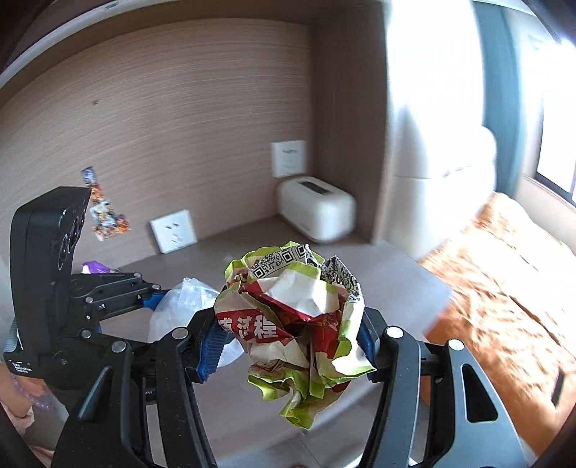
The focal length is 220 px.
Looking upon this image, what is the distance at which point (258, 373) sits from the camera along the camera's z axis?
7.9 centimetres

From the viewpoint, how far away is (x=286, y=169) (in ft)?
1.706

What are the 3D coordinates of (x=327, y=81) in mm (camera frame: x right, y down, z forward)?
(88, -340, 393)

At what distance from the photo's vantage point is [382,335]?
0.073 metres

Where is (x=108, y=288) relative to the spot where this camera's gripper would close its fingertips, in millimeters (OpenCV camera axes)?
(-147, 6, 4)

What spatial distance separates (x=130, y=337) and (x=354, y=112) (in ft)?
1.885

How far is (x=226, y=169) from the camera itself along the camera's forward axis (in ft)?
1.474

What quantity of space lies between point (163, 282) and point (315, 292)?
0.394 metres

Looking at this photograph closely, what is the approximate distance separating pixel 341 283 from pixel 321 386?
0.044 m

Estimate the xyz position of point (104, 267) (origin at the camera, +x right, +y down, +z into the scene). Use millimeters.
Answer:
(-373, 64, 334)

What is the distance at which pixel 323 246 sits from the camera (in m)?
0.456

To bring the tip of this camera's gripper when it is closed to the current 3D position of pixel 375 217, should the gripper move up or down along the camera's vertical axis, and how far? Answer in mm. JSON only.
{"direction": "up", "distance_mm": 74}

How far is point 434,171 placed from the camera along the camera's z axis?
1.870ft

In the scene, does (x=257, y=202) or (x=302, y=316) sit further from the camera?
(x=257, y=202)

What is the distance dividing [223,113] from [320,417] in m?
0.522

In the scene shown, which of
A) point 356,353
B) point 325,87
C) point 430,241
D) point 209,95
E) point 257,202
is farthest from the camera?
point 430,241

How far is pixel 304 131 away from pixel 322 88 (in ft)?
0.390

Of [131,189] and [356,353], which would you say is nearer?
[356,353]

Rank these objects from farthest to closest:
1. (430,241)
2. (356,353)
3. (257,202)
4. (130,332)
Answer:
(430,241)
(257,202)
(130,332)
(356,353)

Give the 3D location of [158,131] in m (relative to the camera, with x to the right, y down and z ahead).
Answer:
(-0.245, -0.201, 0.335)

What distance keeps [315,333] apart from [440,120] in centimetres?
80.6

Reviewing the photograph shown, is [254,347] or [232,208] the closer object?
[254,347]

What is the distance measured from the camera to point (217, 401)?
203 millimetres

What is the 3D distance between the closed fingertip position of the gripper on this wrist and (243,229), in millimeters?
412

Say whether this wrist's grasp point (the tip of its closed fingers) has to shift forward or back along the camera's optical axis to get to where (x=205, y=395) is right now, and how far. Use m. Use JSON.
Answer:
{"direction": "forward", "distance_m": 0.078}

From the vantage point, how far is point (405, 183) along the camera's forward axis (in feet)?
1.831

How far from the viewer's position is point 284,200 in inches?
20.23
